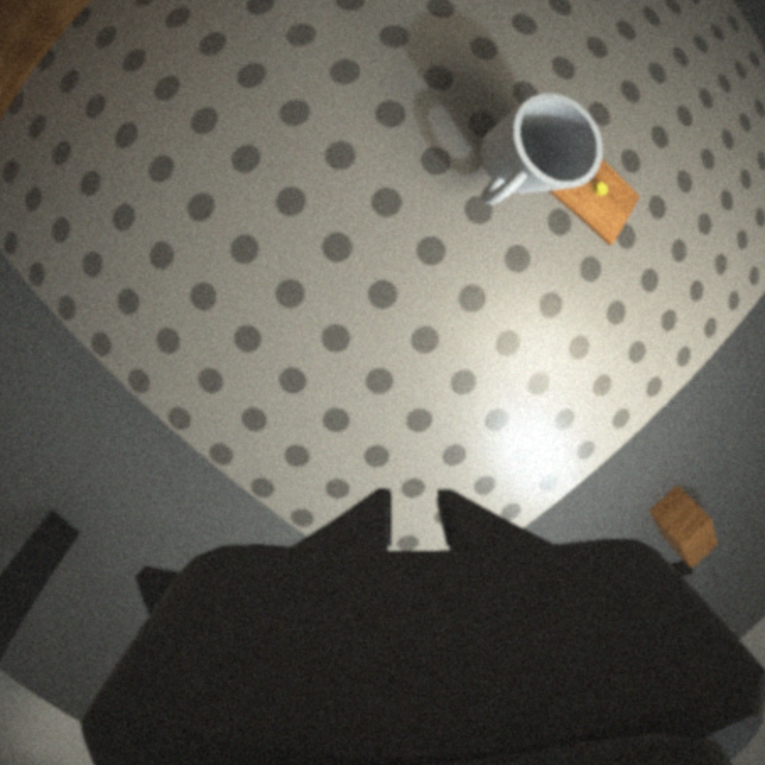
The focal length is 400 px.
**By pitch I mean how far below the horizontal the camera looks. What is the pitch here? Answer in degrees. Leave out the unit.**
69

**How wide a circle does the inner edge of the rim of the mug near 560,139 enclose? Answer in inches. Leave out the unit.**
2.6

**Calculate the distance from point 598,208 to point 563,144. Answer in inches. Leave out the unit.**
3.2

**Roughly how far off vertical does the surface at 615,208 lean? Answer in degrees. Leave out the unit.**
90

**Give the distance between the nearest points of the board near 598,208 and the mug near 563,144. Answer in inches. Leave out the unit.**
0.3

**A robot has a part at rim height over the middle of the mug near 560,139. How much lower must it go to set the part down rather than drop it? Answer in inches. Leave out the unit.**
3.3

